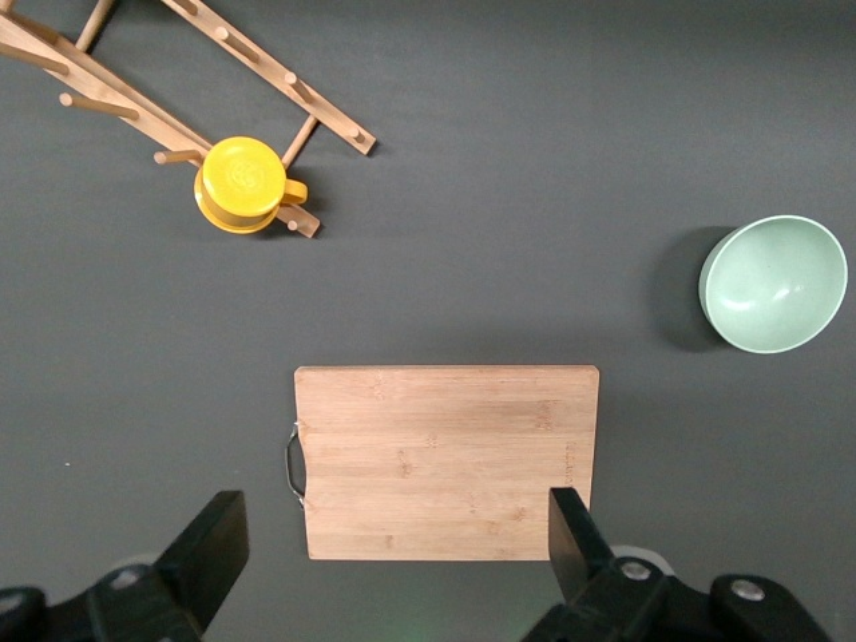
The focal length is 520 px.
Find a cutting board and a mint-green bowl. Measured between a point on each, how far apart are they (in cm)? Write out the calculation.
Cutting board: pixel (435, 462), depth ≈ 58.7 cm
Mint-green bowl: pixel (773, 277), depth ≈ 53.2 cm
Gap across the image ≈ 40.5 cm
Depth gap = 58.7 − 53.2 = 5.5 cm
Distance = √(gap across the image² + depth gap²) = √(40.5² + 5.5²) = 40.9 cm
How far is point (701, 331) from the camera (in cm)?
55.9
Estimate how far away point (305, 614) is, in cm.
64.7
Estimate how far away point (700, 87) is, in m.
0.505
